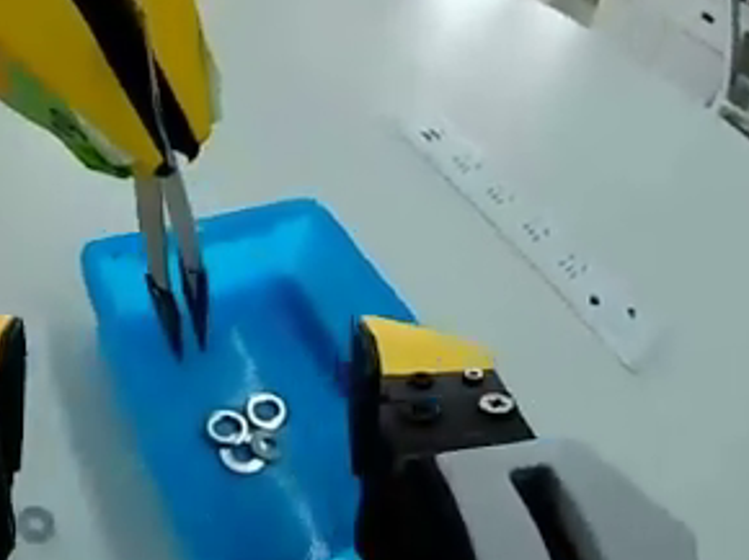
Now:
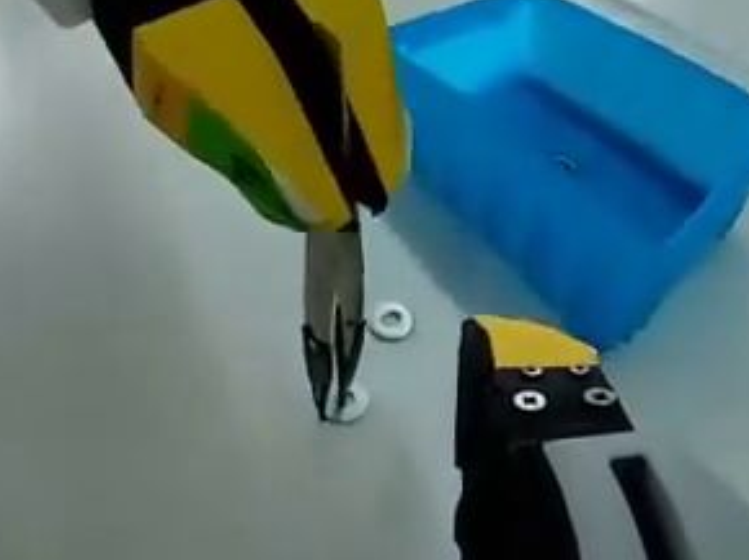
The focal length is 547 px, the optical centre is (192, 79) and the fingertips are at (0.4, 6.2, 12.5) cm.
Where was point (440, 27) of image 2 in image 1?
[223, 229]
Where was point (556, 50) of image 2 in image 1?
[319, 271]
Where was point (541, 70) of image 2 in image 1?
[306, 284]
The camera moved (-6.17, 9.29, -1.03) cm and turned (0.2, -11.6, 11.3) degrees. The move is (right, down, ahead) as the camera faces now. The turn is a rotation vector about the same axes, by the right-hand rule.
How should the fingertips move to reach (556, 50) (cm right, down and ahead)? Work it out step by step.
In image 1: (319, 271)
Lens distortion: too large to triangulate
Estimated depth ≈ 24.4 cm
Right of the camera ≈ 19.4 cm
Down from the camera ≈ -1.5 cm
Offset = (right, down, depth) − fingertips = (19.4, -1.5, 24.4) − (0.4, 6.2, 12.5) = (19.0, -7.7, 11.9) cm
Between the fingers? no
